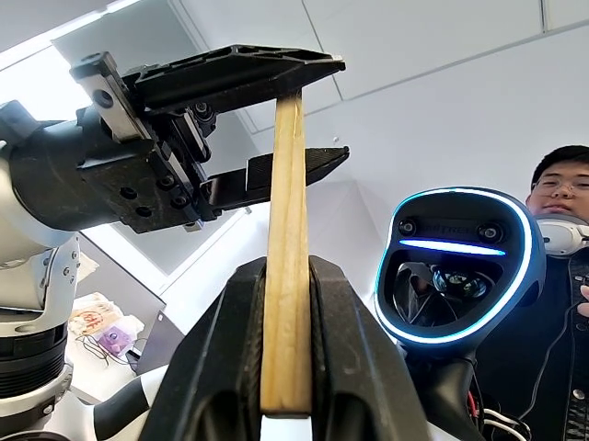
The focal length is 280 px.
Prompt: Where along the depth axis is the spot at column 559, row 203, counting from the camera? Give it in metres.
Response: ~0.762 m

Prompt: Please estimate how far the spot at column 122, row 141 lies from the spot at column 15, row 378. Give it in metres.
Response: ~0.181 m

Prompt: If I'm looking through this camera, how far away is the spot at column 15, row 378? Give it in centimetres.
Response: ~17.9 cm

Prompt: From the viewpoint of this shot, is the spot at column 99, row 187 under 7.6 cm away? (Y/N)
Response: N

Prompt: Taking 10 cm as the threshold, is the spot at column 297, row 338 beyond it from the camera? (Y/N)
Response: N

